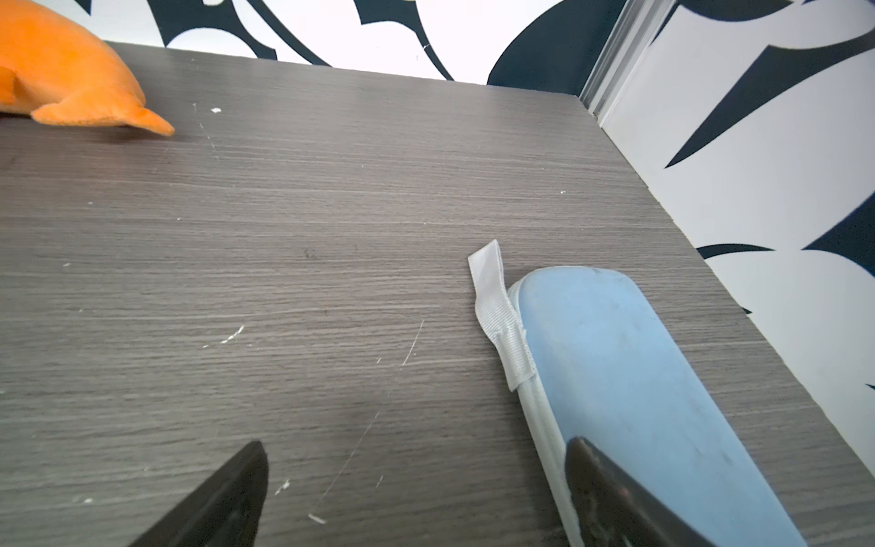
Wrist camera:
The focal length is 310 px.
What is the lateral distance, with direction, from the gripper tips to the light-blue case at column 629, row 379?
Should be 3.7 in to the right.
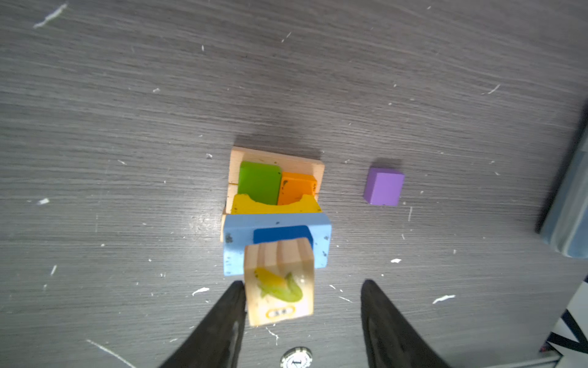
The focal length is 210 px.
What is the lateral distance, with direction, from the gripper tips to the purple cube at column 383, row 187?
Should be 3.1 in to the right.
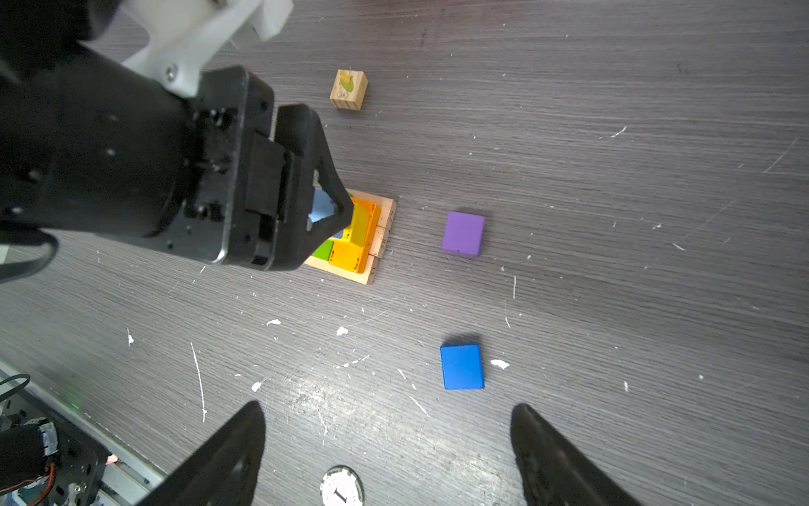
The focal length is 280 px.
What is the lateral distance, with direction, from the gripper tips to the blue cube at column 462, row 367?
Should be 2.3 in to the right.
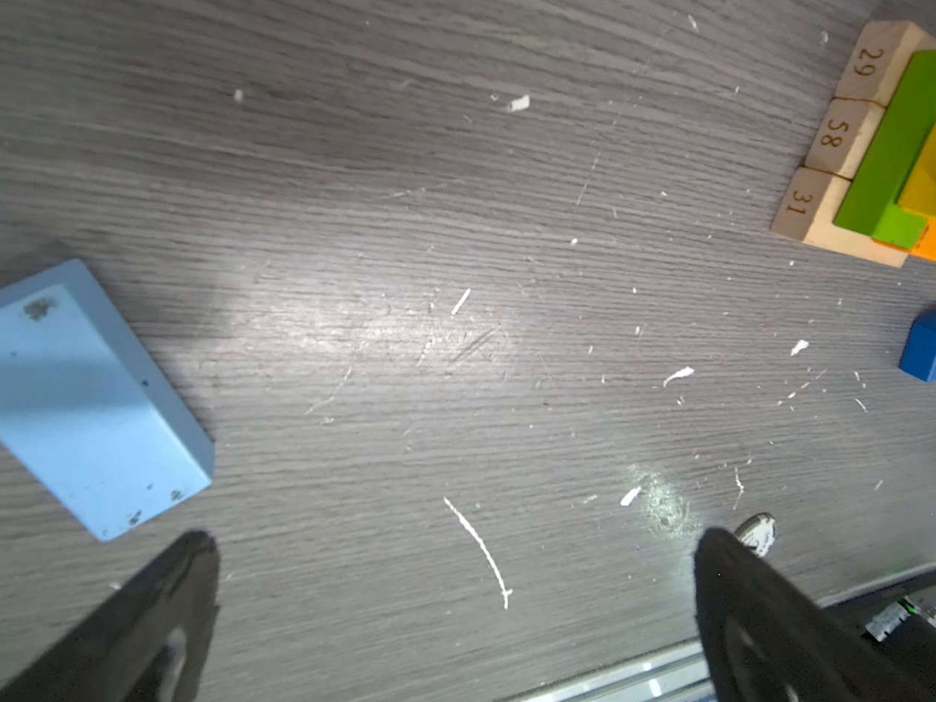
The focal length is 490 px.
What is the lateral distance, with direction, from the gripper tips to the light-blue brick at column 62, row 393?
Should be 3.3 in to the left.
